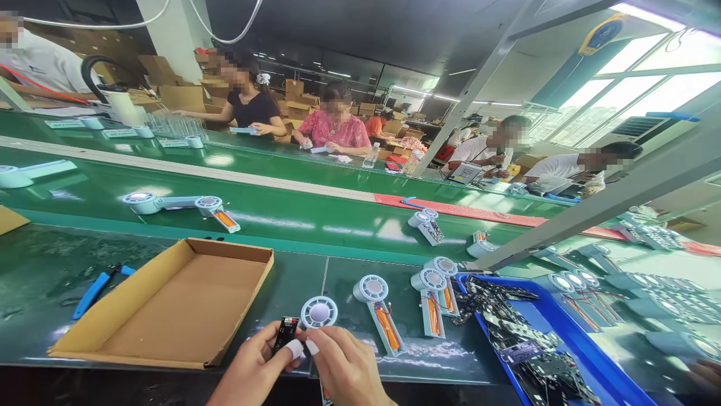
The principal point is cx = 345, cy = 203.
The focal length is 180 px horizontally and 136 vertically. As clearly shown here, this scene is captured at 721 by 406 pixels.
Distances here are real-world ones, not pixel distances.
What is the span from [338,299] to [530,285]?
54.0 cm

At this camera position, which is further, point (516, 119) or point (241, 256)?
point (516, 119)

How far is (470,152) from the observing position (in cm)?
137.5

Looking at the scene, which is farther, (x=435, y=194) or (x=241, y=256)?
(x=435, y=194)

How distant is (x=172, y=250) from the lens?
341 millimetres

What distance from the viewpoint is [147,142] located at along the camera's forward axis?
2.933 feet

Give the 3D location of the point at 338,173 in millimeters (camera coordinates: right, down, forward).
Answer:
(-56, -314, 1389)

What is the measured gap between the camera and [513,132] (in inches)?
52.55

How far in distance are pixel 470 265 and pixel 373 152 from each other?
2.974 feet

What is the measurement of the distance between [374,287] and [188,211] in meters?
0.585

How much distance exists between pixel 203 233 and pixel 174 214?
0.157 m

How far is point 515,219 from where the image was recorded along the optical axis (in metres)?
0.873

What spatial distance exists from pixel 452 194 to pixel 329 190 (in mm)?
978

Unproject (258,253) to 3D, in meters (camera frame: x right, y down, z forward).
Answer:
(-0.181, 0.138, 0.370)

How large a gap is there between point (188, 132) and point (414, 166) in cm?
128.5

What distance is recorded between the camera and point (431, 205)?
2.619 ft

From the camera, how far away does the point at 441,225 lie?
789 mm

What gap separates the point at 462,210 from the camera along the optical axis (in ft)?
2.721

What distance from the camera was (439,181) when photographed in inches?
42.19

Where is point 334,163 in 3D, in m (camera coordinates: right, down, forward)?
(-0.063, -0.318, 1.059)
